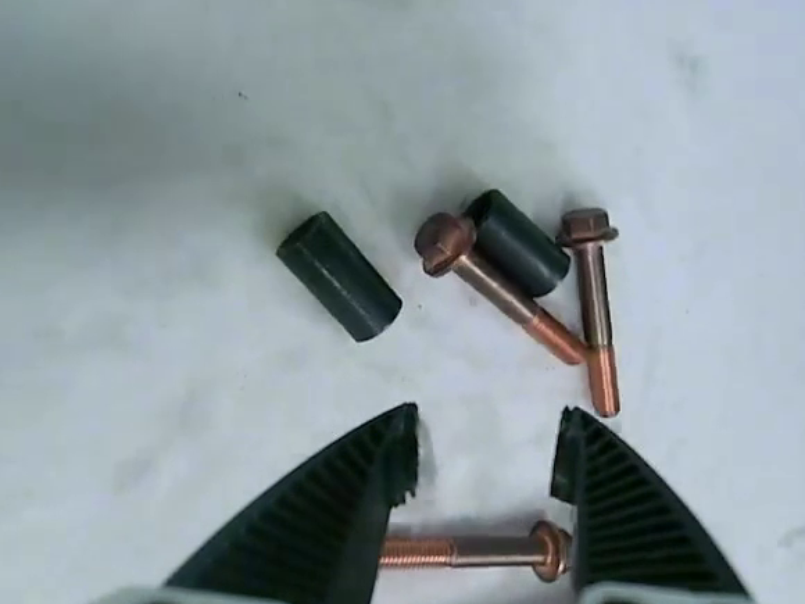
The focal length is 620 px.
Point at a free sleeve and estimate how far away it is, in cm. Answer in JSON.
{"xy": [340, 275], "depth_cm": 16.7}
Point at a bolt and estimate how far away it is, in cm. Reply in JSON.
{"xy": [473, 553], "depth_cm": 21.1}
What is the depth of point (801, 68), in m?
0.26
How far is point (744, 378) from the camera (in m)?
0.28
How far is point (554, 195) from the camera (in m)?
0.21
